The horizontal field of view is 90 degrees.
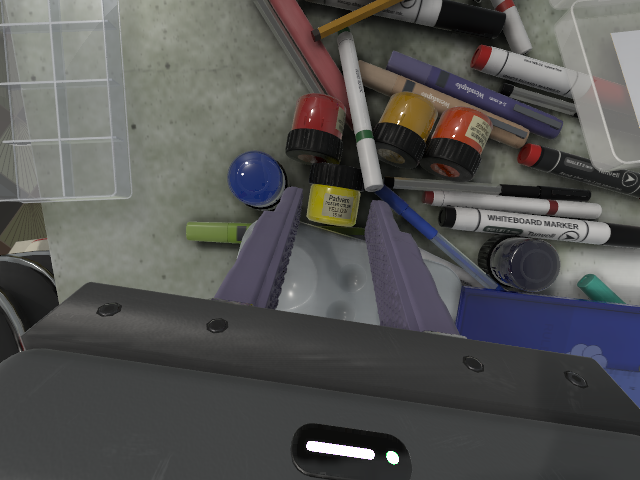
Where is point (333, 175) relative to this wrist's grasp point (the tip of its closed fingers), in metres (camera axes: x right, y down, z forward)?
(-0.001, -0.021, -0.012)

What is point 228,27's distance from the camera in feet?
0.74

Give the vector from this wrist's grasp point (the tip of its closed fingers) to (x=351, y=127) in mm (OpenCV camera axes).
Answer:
(12, -59, 14)

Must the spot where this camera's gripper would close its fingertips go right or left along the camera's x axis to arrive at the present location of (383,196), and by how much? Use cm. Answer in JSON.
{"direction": "right", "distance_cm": 3.4}

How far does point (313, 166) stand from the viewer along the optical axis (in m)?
0.21

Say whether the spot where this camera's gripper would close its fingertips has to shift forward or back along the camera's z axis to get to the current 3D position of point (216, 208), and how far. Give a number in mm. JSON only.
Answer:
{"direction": "forward", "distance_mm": 25}

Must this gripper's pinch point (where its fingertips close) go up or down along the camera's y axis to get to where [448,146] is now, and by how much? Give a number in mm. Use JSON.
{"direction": "up", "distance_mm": 39}

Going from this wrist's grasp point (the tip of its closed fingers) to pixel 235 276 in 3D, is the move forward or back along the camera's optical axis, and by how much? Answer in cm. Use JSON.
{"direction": "back", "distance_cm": 10.0}

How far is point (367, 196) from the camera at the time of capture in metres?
0.23

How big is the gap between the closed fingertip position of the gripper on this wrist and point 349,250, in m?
0.03

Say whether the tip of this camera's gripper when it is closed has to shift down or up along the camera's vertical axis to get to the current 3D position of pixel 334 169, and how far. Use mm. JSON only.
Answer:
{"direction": "up", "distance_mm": 24}

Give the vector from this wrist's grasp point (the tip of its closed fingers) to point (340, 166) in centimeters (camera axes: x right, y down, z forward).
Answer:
(0.3, -2.6, -1.2)

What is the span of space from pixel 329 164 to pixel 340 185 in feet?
0.05

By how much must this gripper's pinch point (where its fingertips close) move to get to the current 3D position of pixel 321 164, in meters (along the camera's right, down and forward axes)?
(-0.009, -0.028, -0.008)

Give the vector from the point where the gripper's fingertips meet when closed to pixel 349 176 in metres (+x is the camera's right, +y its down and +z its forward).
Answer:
(0.009, -0.020, -0.011)

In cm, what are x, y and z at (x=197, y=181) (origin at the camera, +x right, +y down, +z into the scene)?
(-8.8, -4.2, 23.2)

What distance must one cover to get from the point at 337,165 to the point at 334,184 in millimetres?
12

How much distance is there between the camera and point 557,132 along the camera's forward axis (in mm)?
222

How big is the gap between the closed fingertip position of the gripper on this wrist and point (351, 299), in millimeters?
62

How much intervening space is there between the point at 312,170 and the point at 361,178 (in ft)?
0.10
